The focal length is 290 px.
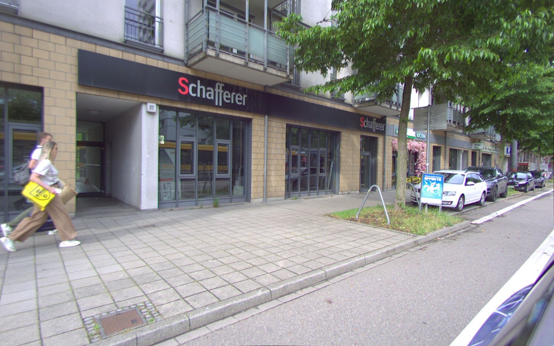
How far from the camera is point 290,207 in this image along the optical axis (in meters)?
9.31

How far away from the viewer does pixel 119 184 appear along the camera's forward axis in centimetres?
992

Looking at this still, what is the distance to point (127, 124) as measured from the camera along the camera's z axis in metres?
9.14

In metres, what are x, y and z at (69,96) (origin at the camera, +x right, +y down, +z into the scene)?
(-4.83, -1.68, 6.80)

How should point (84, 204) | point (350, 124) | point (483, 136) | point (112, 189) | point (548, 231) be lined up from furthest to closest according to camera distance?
1. point (483, 136)
2. point (350, 124)
3. point (112, 189)
4. point (84, 204)
5. point (548, 231)

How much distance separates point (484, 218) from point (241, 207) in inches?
308

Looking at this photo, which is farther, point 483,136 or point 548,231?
point 483,136

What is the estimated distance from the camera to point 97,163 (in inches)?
465

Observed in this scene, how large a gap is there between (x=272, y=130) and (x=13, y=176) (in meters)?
7.57

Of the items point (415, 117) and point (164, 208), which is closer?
point (164, 208)

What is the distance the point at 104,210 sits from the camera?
26.6ft

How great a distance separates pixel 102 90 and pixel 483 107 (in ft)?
71.0

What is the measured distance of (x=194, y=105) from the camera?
8.83m

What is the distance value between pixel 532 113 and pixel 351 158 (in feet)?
35.9

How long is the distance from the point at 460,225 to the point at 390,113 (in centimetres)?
952

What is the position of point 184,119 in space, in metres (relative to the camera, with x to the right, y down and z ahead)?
(-4.30, -2.35, 13.89)

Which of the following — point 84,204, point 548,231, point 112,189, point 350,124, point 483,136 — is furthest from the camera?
point 483,136

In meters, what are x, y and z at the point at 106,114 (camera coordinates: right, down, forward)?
(-5.83, -1.87, 9.98)

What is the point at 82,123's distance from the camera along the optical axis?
13.2 metres

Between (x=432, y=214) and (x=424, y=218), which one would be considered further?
(x=432, y=214)

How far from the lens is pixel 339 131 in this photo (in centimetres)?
1395

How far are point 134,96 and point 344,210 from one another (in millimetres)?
6896

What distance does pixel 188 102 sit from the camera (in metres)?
8.72
